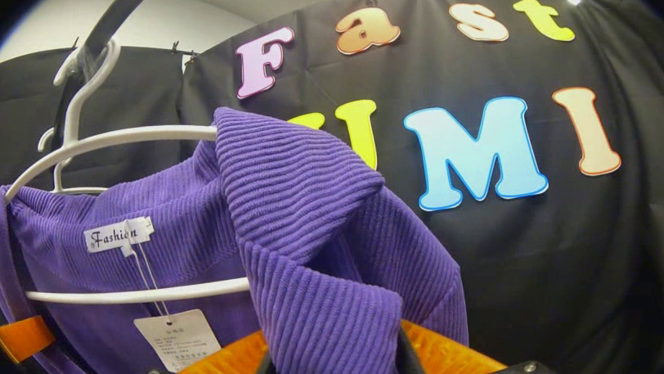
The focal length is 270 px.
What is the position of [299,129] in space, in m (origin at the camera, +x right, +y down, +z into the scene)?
(-0.015, -0.030, 0.117)

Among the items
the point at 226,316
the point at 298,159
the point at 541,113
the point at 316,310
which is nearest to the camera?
the point at 316,310

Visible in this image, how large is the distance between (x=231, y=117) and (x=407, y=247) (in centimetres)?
11.1

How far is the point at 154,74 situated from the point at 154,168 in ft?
2.163

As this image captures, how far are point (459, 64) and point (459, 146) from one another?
31.1cm

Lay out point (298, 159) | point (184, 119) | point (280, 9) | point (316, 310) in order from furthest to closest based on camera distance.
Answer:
point (280, 9) → point (184, 119) → point (298, 159) → point (316, 310)

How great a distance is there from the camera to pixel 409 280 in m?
0.125

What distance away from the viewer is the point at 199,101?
1.119m

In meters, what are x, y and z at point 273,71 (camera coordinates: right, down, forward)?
(-0.231, -0.517, 0.927)

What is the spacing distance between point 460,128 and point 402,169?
0.225 meters

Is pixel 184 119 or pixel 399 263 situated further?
pixel 184 119

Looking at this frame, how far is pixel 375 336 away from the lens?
0.087m

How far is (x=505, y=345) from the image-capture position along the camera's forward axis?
1.871 feet

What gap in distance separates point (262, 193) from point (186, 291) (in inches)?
3.30

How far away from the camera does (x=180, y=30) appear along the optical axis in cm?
167.2

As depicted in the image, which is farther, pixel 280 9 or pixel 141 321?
pixel 280 9

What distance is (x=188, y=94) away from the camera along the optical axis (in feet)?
3.840

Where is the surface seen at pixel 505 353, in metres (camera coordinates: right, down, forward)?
(0.586, 0.624, 0.567)

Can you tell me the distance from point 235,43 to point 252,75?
0.293 m

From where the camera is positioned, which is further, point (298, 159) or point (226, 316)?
point (226, 316)

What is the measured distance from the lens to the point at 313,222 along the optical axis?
96 mm

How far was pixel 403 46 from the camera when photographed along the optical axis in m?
0.750

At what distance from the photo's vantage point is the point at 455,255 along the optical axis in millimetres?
671
